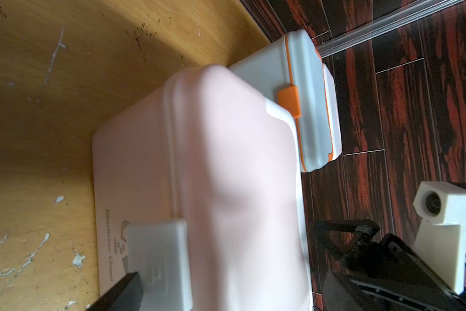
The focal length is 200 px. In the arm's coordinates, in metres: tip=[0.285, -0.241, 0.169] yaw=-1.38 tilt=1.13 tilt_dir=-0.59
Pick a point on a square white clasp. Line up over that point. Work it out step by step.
Square white clasp: pixel (159, 267)
Spot straight below the gripper: (229, 282)
Gap right in the picture ~ -0.017 m
Gap up in the picture ~ 0.005 m
Picture right, in the arm's axes = (cos(yaw), sin(yaw)) = (cos(-1.38), sin(-1.38)) = (0.190, -0.982)
Picture up, in the arm's axes = (-sin(yaw), cos(yaw)) = (0.982, 0.190)
Move = gap right * picture right + gap up * picture up = -0.017 * (0.190, -0.982) + 0.005 * (0.982, 0.190) = (0.002, 0.018) m
Goal = tip + move = (0.285, -0.241) + (0.002, 0.018) = (0.287, -0.223) m
Distance to move = sqrt(0.002**2 + 0.018**2) = 0.018 m
Lined up already (within 0.02 m)? 0.018 < 0.02, so yes
